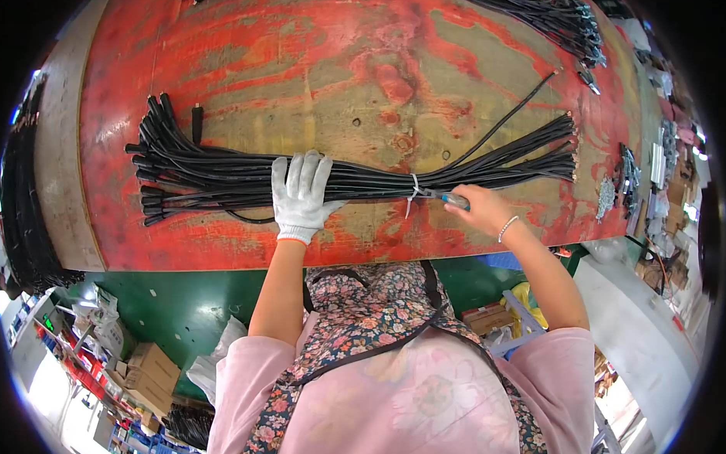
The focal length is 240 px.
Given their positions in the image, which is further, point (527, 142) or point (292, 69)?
point (527, 142)

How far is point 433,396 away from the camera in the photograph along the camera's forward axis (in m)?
0.15

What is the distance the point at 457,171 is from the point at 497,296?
1.65 meters

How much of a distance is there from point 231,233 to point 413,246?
1.318 ft

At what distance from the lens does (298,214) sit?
0.41 m

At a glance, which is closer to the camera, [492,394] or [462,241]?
[492,394]

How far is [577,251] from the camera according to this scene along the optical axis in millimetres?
1640

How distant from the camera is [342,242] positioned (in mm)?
496

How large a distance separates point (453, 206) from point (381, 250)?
18.7cm

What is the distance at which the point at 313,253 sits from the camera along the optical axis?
0.49m

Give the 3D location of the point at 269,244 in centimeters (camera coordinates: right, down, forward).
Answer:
(-19.9, 3.5, 47.6)

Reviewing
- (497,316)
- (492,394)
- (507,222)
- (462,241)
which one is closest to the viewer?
(492,394)

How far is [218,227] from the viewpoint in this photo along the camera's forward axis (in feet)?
1.44

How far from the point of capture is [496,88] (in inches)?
15.95

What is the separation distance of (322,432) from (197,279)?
60.39 inches

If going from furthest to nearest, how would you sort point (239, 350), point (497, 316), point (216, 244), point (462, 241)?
point (497, 316)
point (462, 241)
point (216, 244)
point (239, 350)

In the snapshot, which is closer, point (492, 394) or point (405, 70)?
point (492, 394)

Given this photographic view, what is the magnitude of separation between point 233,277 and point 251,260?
3.582ft

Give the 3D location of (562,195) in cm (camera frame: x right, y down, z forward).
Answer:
(62.0, -11.0, 53.4)

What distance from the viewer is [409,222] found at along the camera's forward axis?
49.6cm

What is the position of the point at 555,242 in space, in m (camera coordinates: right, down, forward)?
(0.663, 0.039, 0.610)

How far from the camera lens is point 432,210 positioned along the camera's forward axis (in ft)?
1.63

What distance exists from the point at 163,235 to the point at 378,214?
1.708ft
